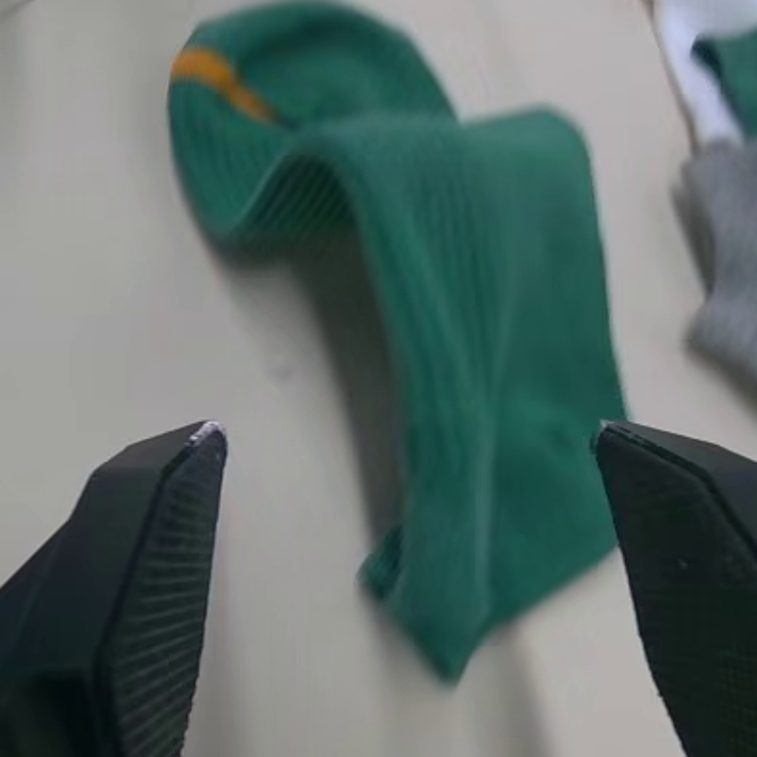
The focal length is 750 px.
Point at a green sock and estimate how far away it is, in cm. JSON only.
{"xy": [503, 217], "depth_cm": 14.8}
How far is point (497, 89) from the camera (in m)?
0.22
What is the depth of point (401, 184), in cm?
13.4
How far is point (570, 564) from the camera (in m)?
0.16
